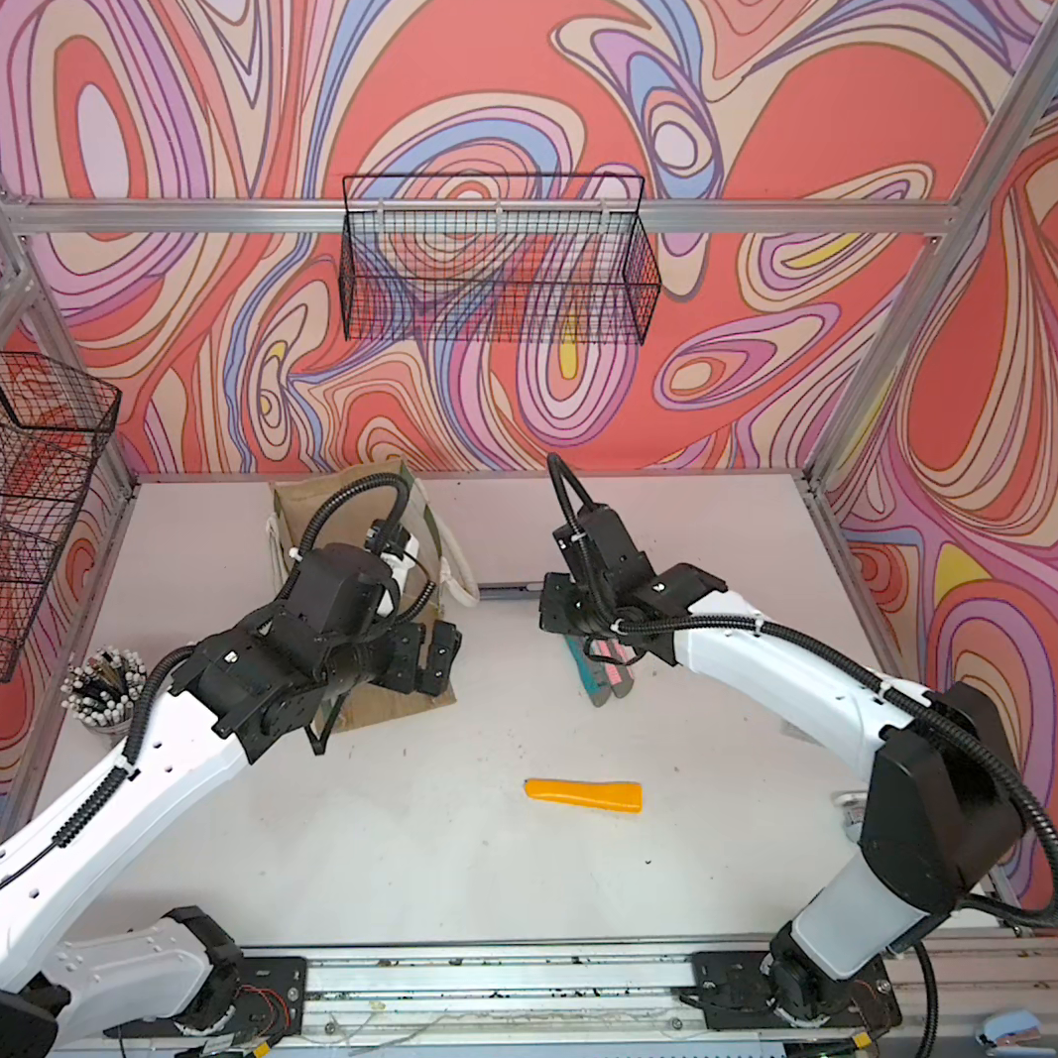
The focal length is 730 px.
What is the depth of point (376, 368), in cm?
110.9
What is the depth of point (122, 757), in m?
0.46
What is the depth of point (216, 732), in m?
0.47
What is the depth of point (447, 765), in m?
0.92
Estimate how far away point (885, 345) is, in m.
1.05
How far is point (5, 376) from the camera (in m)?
0.95
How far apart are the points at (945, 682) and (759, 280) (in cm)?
59.8
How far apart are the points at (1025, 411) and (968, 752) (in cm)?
59.0
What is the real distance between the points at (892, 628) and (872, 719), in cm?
71.8
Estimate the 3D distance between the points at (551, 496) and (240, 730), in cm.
35.4
